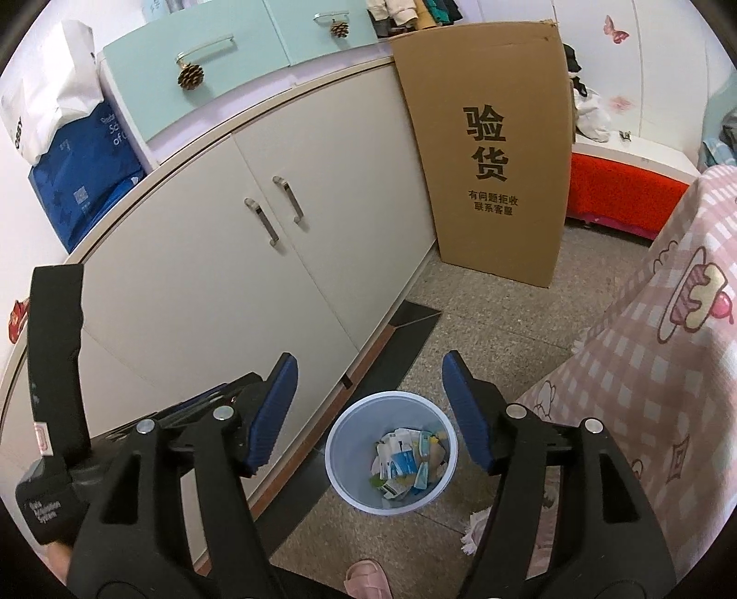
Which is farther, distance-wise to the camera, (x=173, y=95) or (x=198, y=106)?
(x=198, y=106)

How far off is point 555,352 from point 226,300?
0.84 m

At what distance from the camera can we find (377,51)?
2.188 feet

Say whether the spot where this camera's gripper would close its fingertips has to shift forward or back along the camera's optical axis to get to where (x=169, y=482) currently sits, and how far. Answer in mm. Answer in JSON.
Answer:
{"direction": "back", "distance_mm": 82}

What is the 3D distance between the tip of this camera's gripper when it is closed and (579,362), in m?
0.17

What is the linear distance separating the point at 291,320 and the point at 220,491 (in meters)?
0.55

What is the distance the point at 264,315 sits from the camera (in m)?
0.52

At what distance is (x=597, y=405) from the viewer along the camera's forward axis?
125mm

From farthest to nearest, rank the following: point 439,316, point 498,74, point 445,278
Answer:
point 445,278
point 439,316
point 498,74

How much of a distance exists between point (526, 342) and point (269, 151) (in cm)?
82.0

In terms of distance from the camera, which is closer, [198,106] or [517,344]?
[198,106]

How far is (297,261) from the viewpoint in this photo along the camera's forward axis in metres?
0.56

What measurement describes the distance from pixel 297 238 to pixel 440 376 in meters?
0.54

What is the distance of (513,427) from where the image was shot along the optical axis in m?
0.07

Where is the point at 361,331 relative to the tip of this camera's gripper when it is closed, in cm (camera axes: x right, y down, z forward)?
(-2.6, 9.9, 67.5)

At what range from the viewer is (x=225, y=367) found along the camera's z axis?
466 mm

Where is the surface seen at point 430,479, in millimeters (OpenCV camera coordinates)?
(140, 453, 534)

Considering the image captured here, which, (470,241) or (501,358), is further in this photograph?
(470,241)

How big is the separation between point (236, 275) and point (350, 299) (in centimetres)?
33.3

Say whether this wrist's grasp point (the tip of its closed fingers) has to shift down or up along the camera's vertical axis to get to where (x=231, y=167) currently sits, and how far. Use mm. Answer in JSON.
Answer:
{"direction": "up", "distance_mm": 222}

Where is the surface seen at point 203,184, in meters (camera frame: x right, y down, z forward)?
(-0.254, -0.150, 0.359)

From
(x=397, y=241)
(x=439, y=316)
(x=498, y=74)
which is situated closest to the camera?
(x=498, y=74)

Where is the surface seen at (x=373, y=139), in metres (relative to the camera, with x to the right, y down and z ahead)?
(0.008, -0.354, 0.634)

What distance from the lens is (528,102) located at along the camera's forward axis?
0.48 metres

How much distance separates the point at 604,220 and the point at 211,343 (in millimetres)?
1329

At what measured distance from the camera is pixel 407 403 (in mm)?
527

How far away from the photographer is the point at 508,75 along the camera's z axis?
1.489ft
